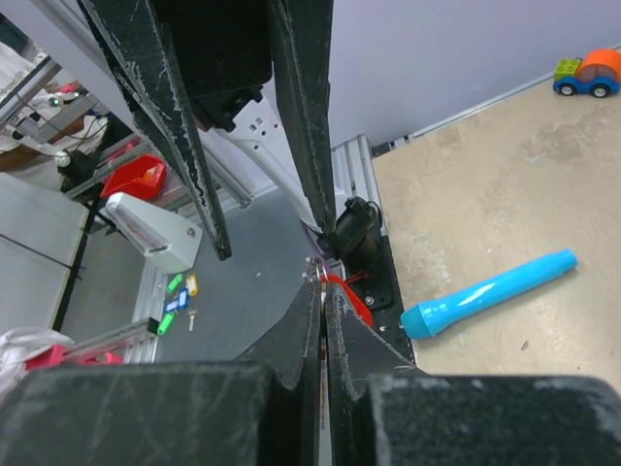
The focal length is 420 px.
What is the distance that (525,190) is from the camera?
627 millimetres

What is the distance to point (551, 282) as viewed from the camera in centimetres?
53.4

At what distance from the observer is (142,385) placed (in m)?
0.033

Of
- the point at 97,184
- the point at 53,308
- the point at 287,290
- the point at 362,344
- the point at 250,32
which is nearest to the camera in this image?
the point at 362,344

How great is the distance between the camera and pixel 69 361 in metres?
0.946

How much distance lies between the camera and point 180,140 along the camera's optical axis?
129mm

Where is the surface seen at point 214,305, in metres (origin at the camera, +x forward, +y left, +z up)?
(0.824, 0.184, -0.140)

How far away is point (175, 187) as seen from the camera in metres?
1.234

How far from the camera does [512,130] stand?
2.298 feet

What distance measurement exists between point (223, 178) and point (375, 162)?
324mm

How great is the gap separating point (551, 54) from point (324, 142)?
0.803 metres

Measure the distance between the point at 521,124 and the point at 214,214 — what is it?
70.7cm

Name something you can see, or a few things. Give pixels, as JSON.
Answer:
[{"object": "keyring", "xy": [350, 296]}]

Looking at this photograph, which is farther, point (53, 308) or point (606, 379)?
point (53, 308)

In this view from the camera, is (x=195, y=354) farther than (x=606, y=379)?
Yes

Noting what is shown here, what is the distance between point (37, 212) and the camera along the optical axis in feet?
9.216

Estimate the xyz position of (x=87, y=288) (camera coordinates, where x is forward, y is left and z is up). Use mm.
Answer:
(2672, 1388, -349)

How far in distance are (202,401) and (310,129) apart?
0.371 ft
